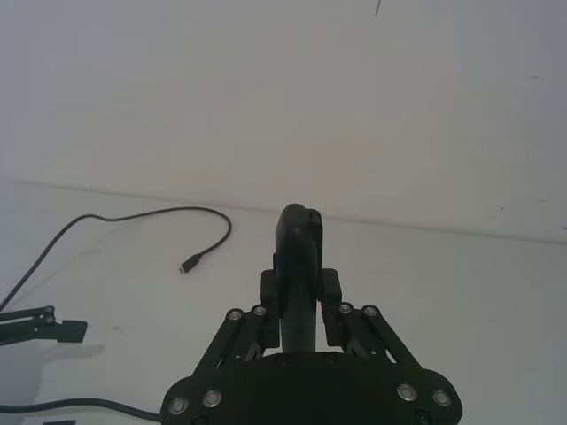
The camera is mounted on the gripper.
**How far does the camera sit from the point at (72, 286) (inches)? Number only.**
17.1

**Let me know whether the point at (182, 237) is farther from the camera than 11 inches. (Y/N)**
Y

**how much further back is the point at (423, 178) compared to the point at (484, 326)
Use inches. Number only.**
6.5

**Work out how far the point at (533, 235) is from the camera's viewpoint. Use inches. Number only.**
22.4

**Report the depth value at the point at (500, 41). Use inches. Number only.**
18.0

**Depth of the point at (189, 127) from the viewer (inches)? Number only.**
24.2

